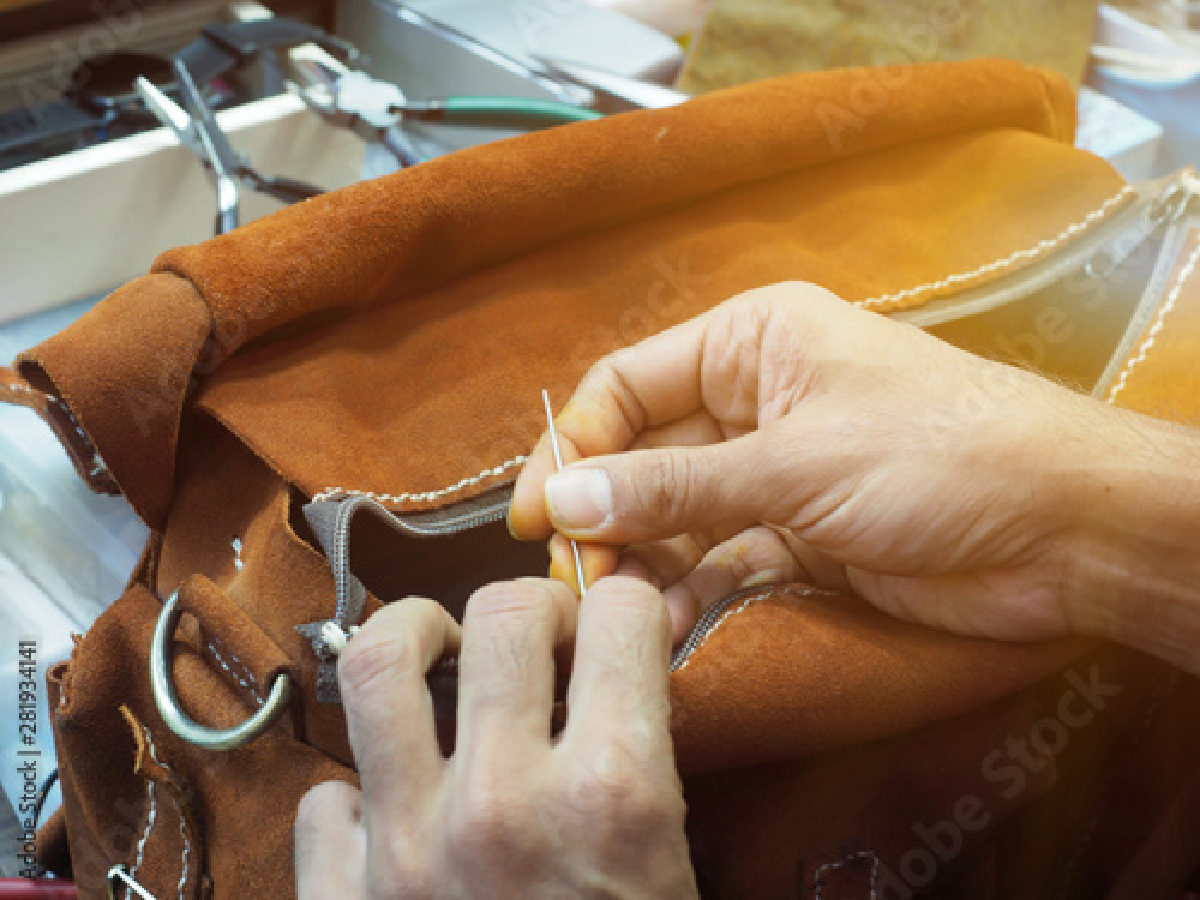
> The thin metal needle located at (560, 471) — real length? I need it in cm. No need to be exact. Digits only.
5
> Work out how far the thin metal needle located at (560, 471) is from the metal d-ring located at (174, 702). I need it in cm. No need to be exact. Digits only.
11
